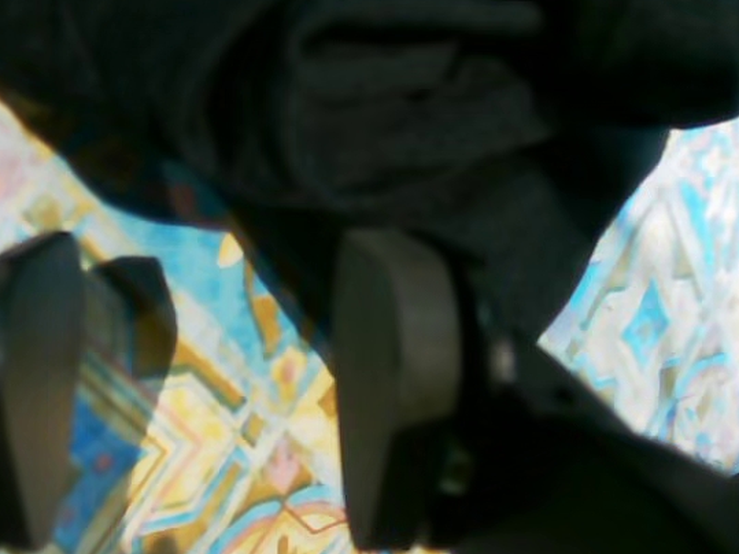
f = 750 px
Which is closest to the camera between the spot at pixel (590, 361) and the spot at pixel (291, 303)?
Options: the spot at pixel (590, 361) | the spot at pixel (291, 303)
the spot at pixel (291, 303)
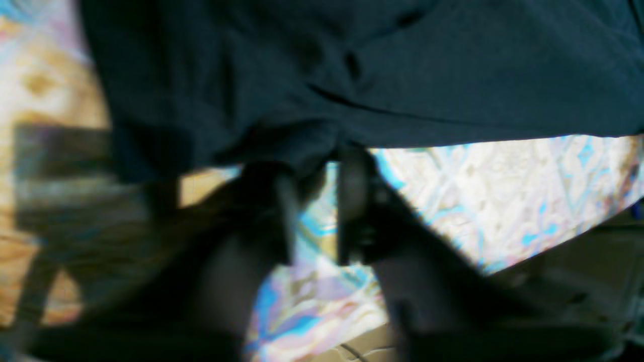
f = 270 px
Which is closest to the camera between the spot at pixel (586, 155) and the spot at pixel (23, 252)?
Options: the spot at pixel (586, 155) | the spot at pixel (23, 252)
the spot at pixel (23, 252)
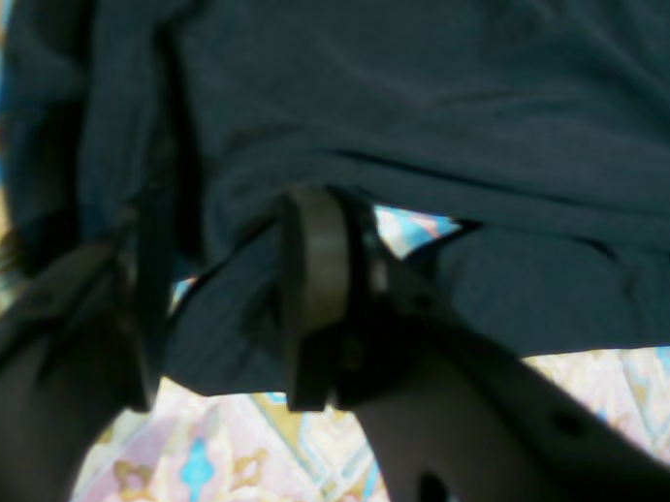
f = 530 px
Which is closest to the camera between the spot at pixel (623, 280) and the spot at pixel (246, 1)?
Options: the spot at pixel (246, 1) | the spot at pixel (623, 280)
the spot at pixel (246, 1)
